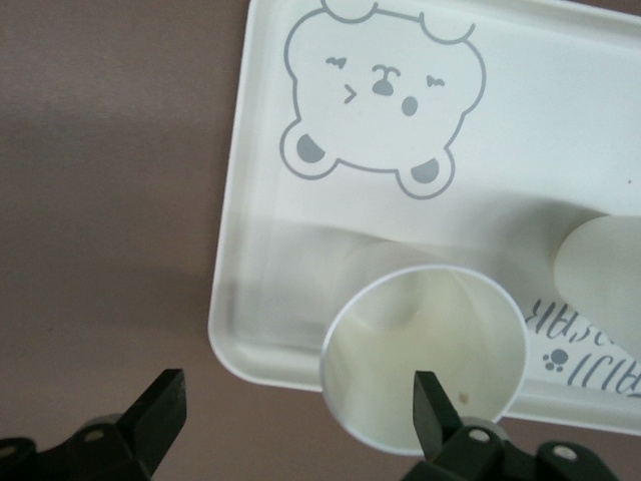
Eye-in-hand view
Report fingertip-to-white cup at (428,316) range.
(A) 9.4 cm
(B) 19.1 cm
(C) 4.6 cm
A

